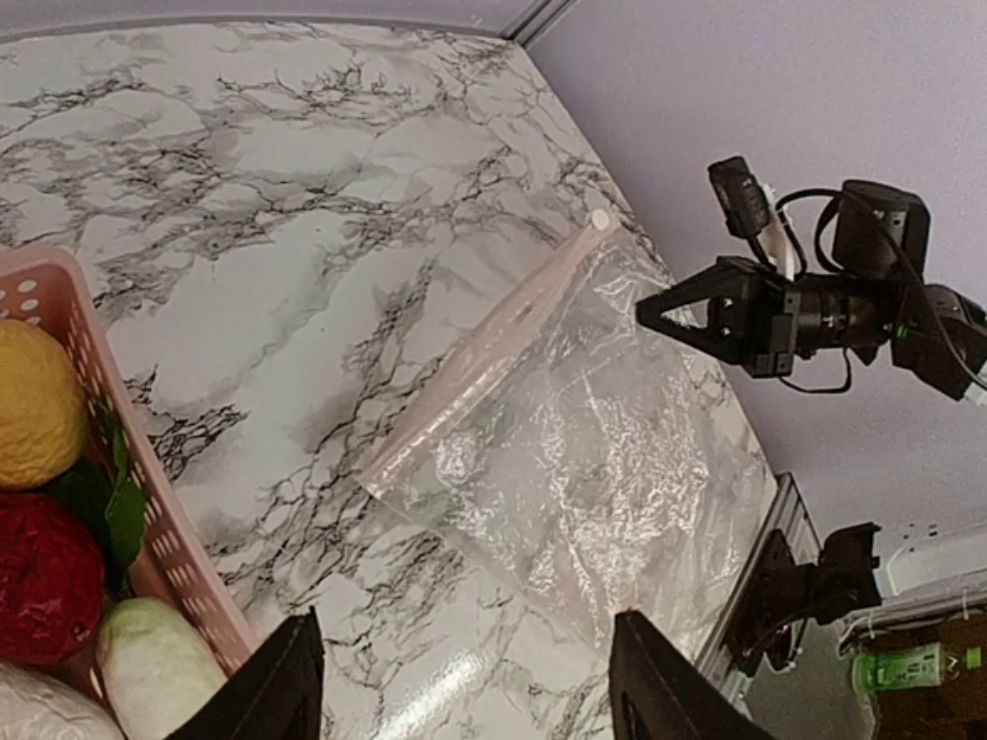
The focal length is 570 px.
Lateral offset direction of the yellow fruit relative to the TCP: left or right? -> left
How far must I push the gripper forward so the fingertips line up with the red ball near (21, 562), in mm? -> 43 mm
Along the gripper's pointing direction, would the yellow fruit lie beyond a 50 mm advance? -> yes
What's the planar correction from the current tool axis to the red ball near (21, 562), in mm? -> left 158 mm, down 46 mm
